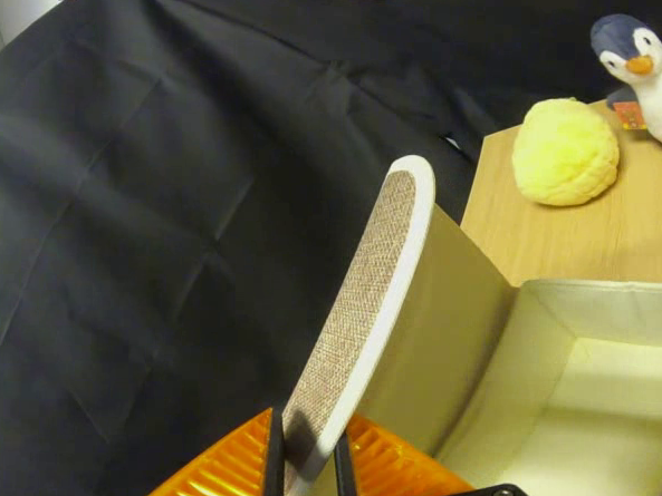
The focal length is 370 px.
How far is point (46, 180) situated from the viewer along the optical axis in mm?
680

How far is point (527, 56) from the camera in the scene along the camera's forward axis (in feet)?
2.089

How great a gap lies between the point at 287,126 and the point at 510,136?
611 mm

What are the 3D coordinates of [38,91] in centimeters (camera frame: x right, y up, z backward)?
(-78.6, 51.3, -67.6)

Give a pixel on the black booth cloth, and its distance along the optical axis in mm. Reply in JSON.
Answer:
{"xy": [112, 236], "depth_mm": 752}

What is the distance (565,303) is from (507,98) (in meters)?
0.817

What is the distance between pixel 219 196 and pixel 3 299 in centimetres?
62.6

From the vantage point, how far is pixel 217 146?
89.3 cm

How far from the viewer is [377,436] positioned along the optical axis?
11.3 cm

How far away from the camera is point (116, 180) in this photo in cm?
77.1

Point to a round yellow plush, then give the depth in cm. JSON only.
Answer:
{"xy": [564, 151], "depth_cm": 40.2}

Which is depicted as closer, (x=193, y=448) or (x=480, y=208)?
(x=480, y=208)

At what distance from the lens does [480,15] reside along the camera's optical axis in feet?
1.897

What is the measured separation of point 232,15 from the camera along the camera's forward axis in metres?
0.848

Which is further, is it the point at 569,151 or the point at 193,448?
the point at 193,448

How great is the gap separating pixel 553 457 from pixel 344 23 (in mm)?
1091

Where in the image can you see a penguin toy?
(660, 88)

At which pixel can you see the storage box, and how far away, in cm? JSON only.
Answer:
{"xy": [585, 402], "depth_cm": 28.6}

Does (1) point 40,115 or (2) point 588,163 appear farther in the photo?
(1) point 40,115

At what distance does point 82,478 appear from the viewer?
59.9cm

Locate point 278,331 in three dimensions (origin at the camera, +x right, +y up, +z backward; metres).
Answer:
(-0.135, -0.250, -0.922)
